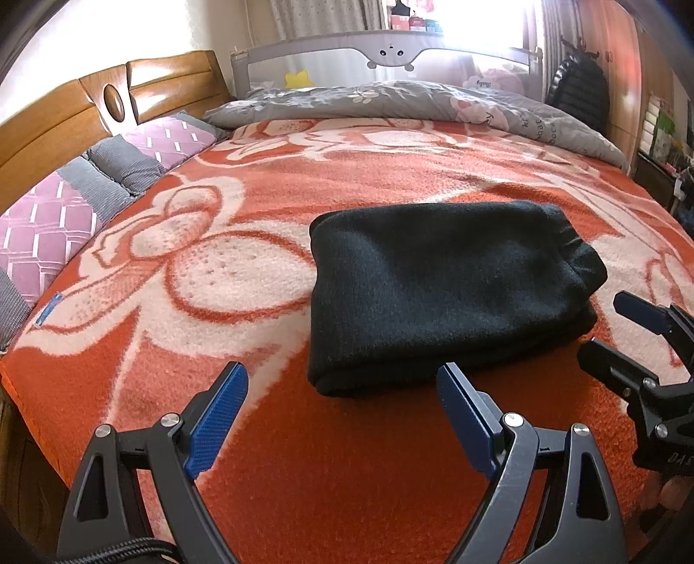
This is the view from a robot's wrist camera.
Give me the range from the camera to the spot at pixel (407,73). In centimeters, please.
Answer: 115.0 centimeters
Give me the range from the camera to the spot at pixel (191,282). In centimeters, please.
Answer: 28.0 centimeters
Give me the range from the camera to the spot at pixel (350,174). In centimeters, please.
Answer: 45.0 centimeters
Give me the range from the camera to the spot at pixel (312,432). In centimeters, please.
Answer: 15.6 centimeters
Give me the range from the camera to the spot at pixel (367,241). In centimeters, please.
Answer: 19.0 centimeters
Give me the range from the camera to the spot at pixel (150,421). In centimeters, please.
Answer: 15.9 centimeters
